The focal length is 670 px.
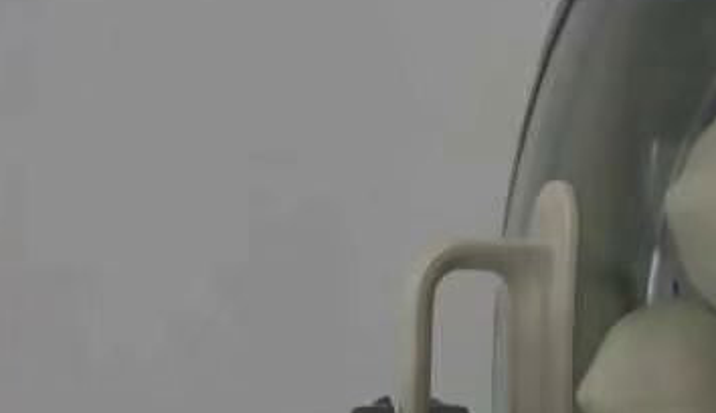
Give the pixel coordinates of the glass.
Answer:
[581, 57]

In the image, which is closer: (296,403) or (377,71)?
(296,403)

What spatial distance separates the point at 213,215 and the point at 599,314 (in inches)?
12.34

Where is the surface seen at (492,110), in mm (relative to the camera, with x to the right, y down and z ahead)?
(106, -75, 527)

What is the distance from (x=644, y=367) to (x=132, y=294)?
38.1 cm

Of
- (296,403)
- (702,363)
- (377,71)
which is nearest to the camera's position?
(702,363)

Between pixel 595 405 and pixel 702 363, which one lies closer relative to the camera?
pixel 702 363

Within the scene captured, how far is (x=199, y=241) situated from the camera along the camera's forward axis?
504 millimetres

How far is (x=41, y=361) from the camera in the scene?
485mm

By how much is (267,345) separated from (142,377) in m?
0.094

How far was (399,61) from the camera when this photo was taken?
53.2 centimetres

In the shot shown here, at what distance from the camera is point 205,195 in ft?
1.673

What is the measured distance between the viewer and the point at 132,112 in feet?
1.698

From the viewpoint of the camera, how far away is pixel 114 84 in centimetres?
52.1

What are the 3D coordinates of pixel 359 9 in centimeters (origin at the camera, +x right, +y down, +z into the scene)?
(0.1, -15.5, 53.7)

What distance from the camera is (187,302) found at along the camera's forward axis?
0.497 m

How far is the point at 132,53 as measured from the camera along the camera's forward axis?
0.525m

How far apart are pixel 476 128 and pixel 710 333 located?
325 mm
